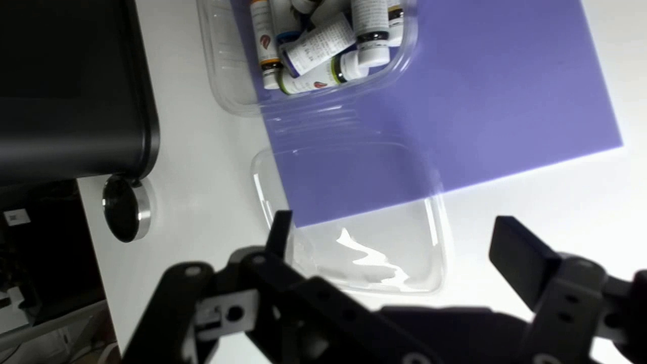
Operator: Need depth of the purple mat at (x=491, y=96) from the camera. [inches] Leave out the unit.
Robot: 10.0
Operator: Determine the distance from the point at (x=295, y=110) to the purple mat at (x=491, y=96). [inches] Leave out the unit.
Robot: 6.6
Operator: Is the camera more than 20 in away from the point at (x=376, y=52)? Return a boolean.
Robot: False
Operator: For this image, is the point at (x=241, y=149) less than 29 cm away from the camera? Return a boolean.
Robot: False
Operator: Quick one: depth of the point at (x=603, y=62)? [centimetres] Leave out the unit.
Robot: 21.9
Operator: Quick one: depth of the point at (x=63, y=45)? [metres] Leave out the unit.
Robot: 0.412
